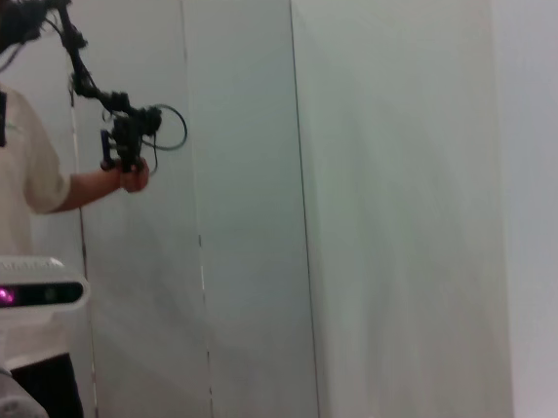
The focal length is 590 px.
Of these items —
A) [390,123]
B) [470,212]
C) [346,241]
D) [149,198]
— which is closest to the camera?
[470,212]

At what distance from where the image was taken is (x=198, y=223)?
6.164ft

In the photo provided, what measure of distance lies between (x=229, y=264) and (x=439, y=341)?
2.842ft

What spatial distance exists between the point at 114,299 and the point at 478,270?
121.8 centimetres

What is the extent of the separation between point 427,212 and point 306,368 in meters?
0.924

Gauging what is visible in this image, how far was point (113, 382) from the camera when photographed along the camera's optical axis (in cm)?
187.0

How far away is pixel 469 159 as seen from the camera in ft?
3.339

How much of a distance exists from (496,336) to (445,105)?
1.368 feet

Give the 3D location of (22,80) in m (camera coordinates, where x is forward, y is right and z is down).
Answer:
(1.711, -0.723, -0.365)

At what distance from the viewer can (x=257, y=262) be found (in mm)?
1891

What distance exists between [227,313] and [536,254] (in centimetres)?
131.3

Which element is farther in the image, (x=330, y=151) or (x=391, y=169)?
(x=330, y=151)

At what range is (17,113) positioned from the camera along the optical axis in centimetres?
123.3

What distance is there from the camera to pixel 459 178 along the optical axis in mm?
1050

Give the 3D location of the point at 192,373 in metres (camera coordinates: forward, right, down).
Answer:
(1.889, -0.272, 0.521)

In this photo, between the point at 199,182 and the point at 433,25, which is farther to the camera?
the point at 199,182

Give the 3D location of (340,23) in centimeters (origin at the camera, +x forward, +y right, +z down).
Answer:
(149.8, 15.7, -47.1)

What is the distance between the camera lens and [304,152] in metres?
1.849

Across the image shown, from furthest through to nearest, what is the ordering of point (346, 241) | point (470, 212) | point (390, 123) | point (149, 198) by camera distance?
point (149, 198) > point (346, 241) > point (390, 123) > point (470, 212)

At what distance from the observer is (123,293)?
1871 millimetres

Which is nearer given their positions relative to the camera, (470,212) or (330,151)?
(470,212)

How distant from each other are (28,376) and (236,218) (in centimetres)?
88.2

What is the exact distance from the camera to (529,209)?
70.4 cm
